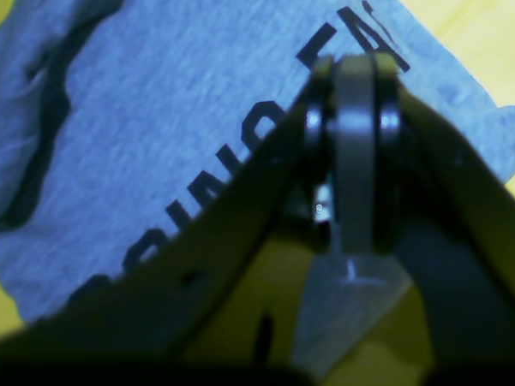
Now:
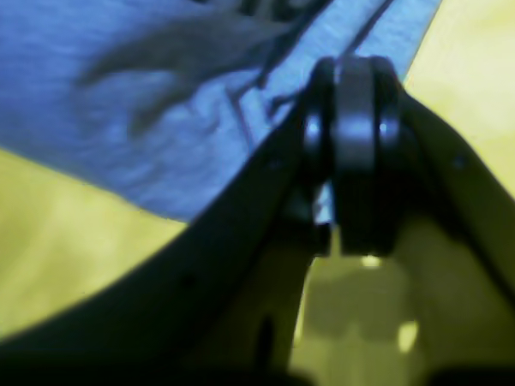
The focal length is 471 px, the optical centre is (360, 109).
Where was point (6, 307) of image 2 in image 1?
out of view
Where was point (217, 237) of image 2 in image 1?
on the gripper
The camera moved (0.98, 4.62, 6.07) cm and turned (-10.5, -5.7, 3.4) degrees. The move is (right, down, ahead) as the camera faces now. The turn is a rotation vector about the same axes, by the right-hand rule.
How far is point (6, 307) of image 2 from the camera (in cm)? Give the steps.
Match in image 1: out of view, so can't triangulate
Depth ≈ 16.1 cm
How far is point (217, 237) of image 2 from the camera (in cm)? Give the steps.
Match in image 1: it moves with the camera, so can't triangulate
Depth ≈ 6.6 cm
